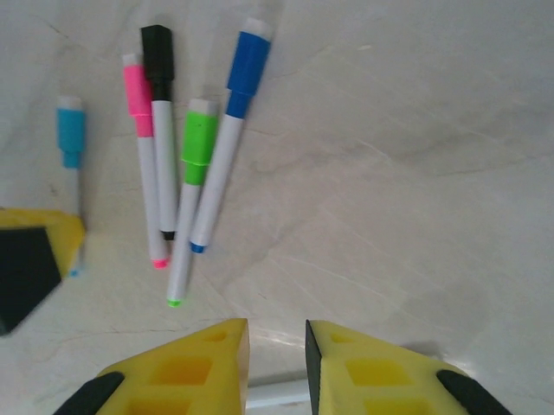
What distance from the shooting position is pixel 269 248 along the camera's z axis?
16.9 centimetres

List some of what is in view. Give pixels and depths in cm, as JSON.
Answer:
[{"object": "table", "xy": [415, 173], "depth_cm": 13.6}, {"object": "pink cap", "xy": [136, 91], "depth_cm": 17.1}]

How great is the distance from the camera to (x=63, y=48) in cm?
20.1

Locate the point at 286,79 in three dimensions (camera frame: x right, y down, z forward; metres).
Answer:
(0.006, -0.057, 0.151)

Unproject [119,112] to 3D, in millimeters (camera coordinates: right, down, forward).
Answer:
(-88, -55, 192)

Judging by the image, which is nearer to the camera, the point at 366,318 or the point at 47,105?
the point at 366,318

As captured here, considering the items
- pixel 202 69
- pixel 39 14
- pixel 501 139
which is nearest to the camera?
pixel 501 139

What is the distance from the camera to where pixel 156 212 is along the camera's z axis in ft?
0.607

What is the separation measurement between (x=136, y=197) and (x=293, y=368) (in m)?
0.129

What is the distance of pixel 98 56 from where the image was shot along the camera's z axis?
19.2cm

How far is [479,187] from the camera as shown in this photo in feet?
0.421

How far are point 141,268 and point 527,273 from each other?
0.194 m

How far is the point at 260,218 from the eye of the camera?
0.551 feet

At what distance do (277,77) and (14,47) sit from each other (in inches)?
7.37

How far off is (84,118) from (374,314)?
19.6 cm

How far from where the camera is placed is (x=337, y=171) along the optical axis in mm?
149

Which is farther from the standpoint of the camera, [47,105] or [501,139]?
[47,105]

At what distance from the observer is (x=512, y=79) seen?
119 mm
